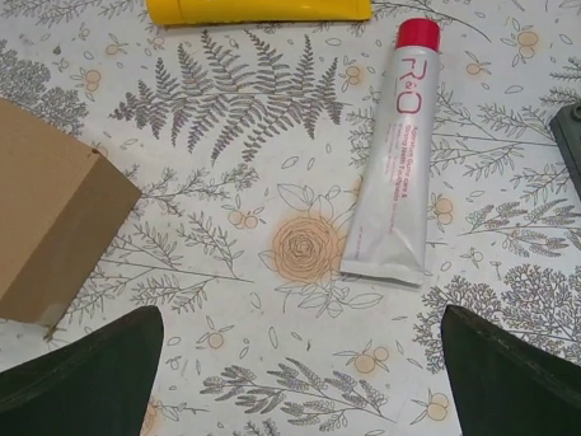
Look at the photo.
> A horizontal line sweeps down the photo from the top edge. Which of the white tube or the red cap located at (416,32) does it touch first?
the red cap
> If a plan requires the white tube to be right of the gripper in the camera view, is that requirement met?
yes
